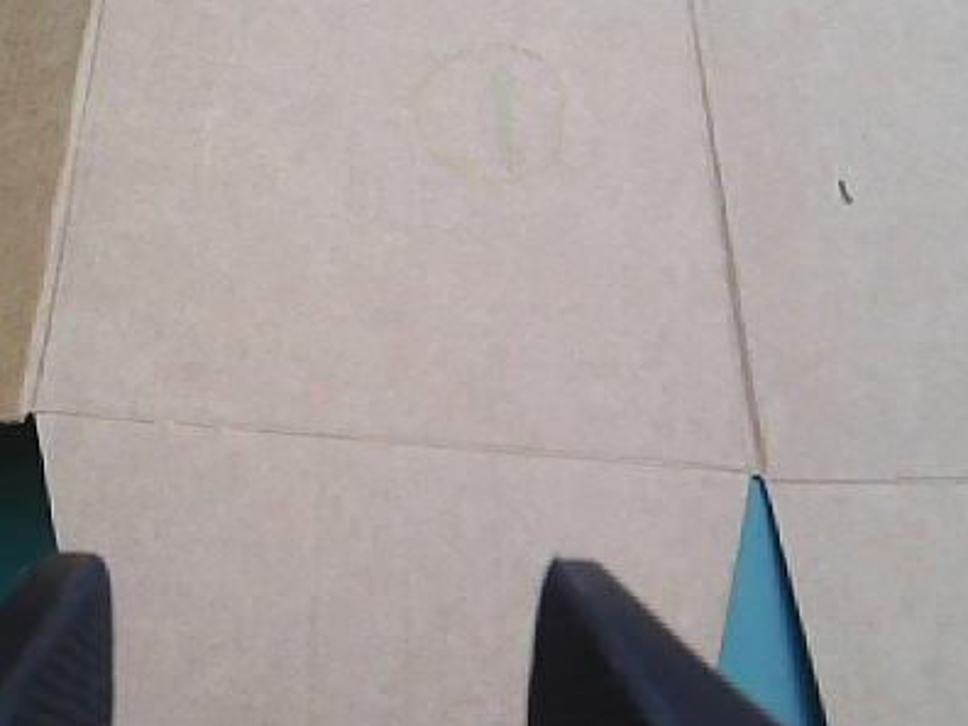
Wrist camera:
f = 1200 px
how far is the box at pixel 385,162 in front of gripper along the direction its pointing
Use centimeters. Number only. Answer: 24
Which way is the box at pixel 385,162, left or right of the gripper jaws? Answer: right
